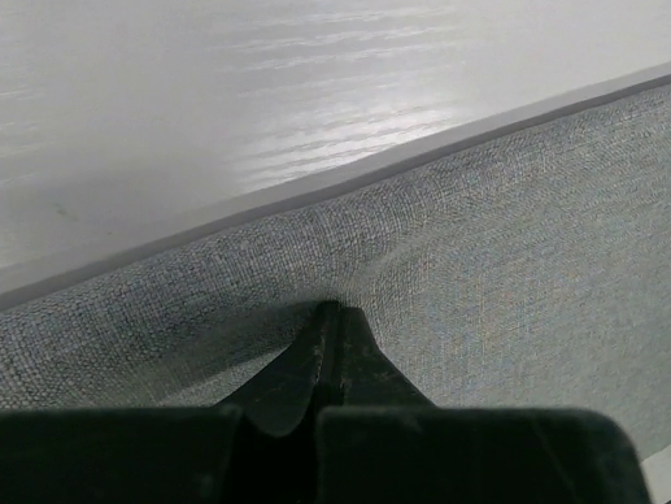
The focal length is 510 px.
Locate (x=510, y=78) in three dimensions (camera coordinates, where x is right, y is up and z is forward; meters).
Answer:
(0.049, 0.048, 0.139)

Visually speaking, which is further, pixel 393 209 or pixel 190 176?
pixel 393 209

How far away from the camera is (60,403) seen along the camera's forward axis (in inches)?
4.81

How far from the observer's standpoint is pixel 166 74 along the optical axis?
0.105 m

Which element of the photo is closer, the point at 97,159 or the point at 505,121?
the point at 97,159

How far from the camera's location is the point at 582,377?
22.4 cm

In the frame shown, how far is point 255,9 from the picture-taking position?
0.106 metres

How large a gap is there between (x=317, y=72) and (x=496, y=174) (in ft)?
0.205

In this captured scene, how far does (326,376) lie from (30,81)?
3.04 inches

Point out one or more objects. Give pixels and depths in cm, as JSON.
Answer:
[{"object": "napkin", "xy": [566, 224], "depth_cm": 16.9}]

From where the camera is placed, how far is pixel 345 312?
0.133m

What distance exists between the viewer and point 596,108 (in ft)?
0.505

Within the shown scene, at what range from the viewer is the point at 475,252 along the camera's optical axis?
15.7 centimetres

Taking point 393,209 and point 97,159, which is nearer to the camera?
point 97,159

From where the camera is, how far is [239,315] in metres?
0.132

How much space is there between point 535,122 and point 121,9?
0.372 ft

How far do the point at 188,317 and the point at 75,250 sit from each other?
30 mm

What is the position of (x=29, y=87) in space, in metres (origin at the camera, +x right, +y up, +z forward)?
(-0.057, 0.031, 0.097)
